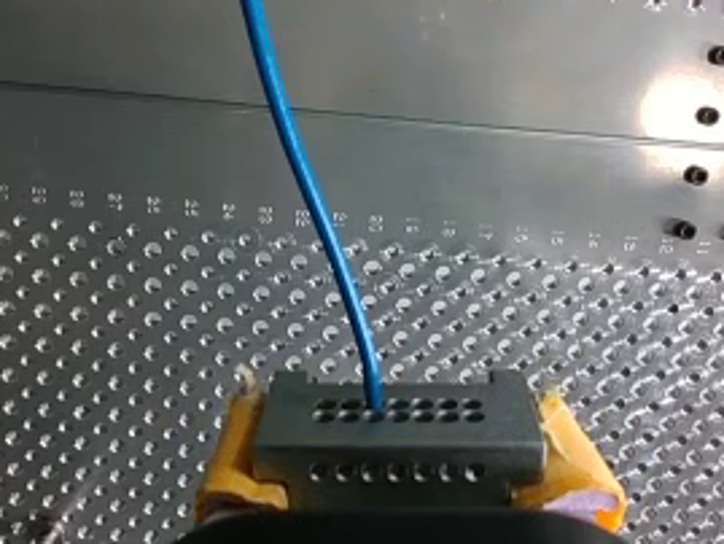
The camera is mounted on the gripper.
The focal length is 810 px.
Prompt: what is distance of the spot at pixel (679, 276) to the camera
Use centimetres. Answer in a sentence.
Response: In camera coordinates, the spot at pixel (679, 276) has a depth of 44.5 cm.

Prompt: what is distance of the spot at pixel (496, 335) to the camera
Use centimetres. Answer in a sentence.
Response: In camera coordinates, the spot at pixel (496, 335) has a depth of 45.6 cm.

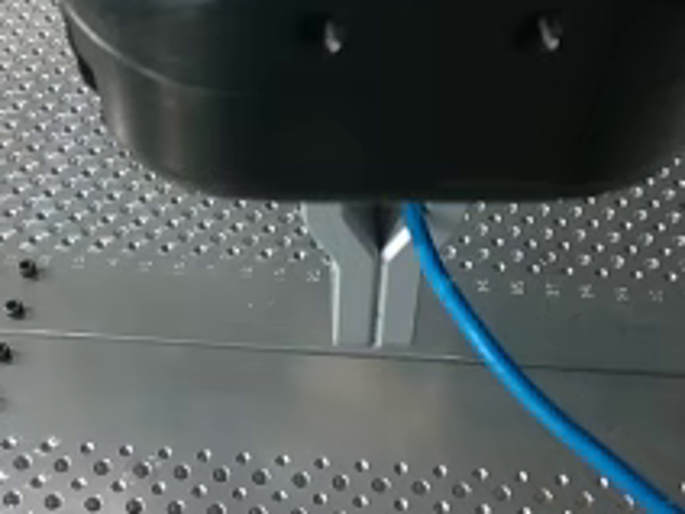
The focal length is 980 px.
Prompt: what is distance of the spot at pixel (66, 418) to the camera
Use centimetres. Answer in a sentence.
Response: In camera coordinates, the spot at pixel (66, 418) has a depth of 50.3 cm.

Prompt: what is distance of the spot at pixel (227, 467) to the camera
Use centimetres. Answer in a sentence.
Response: In camera coordinates, the spot at pixel (227, 467) has a depth of 48.9 cm.

